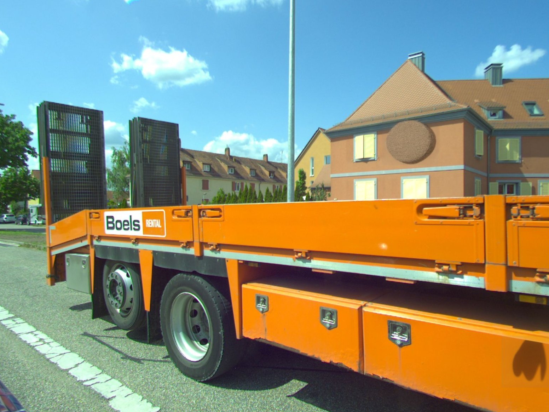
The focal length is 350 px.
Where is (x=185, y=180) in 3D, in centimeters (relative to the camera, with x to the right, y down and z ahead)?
(-182, -50, 714)

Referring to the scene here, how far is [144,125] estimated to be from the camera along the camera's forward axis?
6577 mm

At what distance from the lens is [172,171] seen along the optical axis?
7043 millimetres

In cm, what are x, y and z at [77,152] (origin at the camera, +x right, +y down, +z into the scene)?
(-319, -84, 566)

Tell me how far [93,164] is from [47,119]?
91 centimetres

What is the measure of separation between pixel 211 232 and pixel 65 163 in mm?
4195

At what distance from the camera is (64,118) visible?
5.69 meters

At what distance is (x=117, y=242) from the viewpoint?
3980mm

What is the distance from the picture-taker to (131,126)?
664 cm

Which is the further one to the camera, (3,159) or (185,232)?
(3,159)

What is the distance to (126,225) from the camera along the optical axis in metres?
3.75

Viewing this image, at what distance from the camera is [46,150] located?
532cm

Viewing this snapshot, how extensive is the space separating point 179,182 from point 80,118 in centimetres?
208

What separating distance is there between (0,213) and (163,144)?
79.0 m

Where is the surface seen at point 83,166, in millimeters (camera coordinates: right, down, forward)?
(-3180, -631, 5806)

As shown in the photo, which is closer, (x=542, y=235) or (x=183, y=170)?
(x=542, y=235)

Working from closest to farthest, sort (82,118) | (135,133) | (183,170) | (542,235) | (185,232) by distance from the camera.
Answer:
(542,235) → (185,232) → (82,118) → (135,133) → (183,170)

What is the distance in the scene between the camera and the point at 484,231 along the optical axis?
62.2 inches

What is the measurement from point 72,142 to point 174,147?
1880 mm

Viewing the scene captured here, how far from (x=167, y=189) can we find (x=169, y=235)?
13.1ft

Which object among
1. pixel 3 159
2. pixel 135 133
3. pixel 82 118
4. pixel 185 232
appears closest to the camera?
pixel 185 232

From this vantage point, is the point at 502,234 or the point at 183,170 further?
the point at 183,170

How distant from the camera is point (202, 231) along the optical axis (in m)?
2.88
